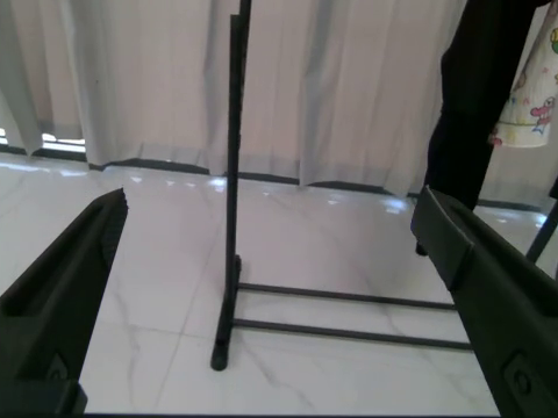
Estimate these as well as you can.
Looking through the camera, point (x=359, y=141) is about 167cm away.
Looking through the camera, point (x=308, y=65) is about 148cm away.
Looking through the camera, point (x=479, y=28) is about 61cm away.
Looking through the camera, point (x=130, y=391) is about 80cm away.
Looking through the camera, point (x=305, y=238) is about 139cm away.
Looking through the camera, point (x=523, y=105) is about 66cm away.
